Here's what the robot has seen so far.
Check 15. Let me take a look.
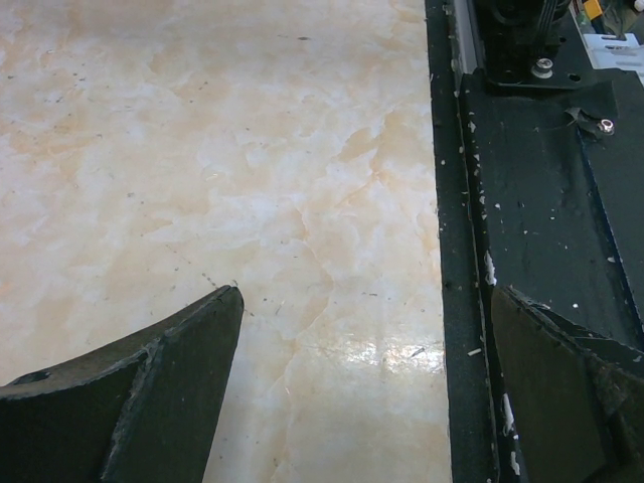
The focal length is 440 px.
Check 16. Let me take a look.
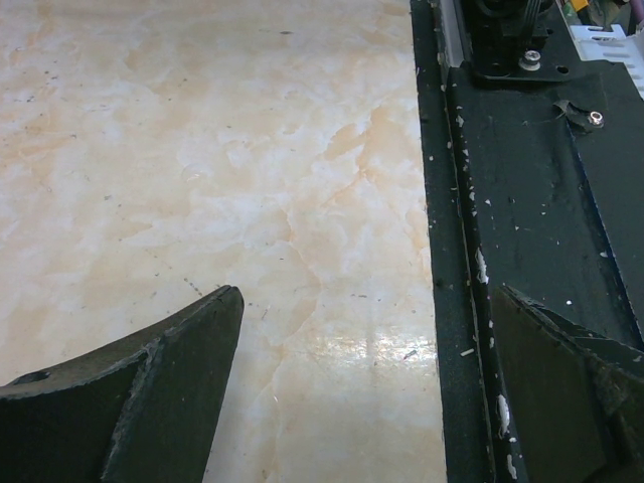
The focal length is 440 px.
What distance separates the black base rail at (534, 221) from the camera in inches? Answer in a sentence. It's about 7.9 inches away.
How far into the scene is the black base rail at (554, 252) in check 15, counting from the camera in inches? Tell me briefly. 7.7 inches, roughly.
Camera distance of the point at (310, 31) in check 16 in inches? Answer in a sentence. The point at (310, 31) in check 16 sits about 11.5 inches away.
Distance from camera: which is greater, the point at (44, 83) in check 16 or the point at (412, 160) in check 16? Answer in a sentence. It would be the point at (44, 83) in check 16.
